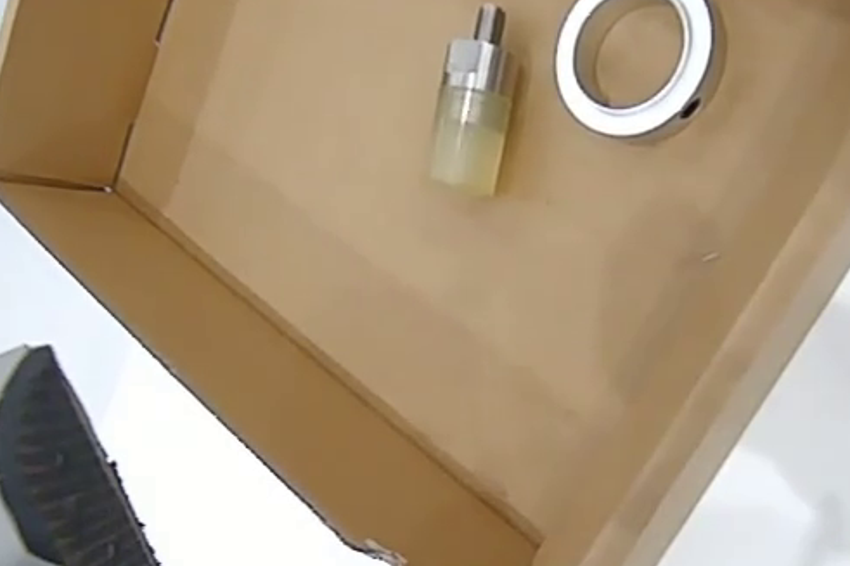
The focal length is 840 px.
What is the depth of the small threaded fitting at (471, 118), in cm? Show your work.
Actual size ~ 6.1 cm
Endpoints: (460, 188), (491, 4)
Size in pixels = sqrt((491 - 460)**2 + (188 - 4)**2) = 187 px
Distance = focal length * actual size / size in pixels = 840 * 6.1 / 187 = 27.4 cm
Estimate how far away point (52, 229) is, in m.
0.328
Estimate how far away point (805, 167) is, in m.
0.193
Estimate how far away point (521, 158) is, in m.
0.280
